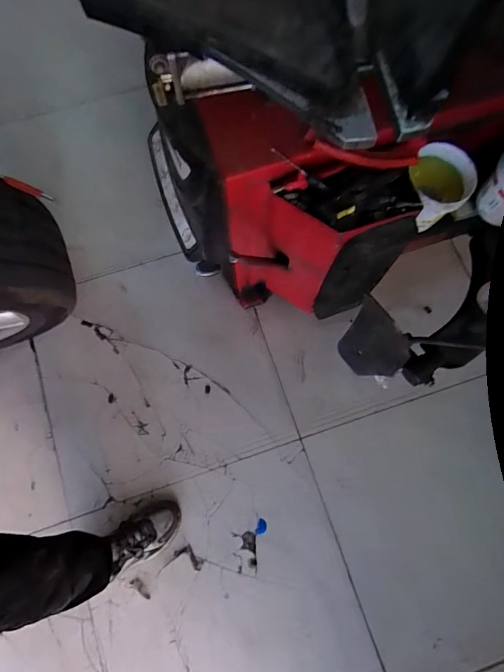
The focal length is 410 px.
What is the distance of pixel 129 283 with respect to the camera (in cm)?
119.2

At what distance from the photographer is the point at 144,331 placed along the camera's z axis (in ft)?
3.804

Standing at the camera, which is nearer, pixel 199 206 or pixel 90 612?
pixel 199 206

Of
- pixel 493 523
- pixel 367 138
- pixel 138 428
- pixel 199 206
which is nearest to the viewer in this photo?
pixel 367 138

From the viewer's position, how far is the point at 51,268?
787 mm

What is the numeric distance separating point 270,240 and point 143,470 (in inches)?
25.94

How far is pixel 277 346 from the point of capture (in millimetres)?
1141

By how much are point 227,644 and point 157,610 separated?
17.9cm

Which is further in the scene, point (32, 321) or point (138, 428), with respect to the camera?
point (138, 428)

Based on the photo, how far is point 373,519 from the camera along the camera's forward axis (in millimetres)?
987

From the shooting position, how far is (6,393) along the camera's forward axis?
1.118m

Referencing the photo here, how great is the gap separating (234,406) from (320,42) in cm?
82.6

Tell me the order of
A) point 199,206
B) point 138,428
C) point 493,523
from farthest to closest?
point 138,428 > point 493,523 > point 199,206

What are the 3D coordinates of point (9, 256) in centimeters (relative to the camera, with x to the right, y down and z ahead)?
(-39.7, -13.0, 67.7)

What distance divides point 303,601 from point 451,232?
89.2 centimetres

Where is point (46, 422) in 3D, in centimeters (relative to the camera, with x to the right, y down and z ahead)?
(-54.8, 23.0, 110.1)

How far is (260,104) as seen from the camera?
2.139ft

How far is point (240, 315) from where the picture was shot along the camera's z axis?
3.816 feet

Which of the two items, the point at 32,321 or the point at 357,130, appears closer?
the point at 357,130

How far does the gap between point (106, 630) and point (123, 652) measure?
0.206 feet

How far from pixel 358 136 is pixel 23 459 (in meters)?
1.100

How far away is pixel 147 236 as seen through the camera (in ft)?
3.879

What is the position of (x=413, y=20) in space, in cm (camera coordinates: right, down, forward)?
(19.1, -37.3, 48.9)
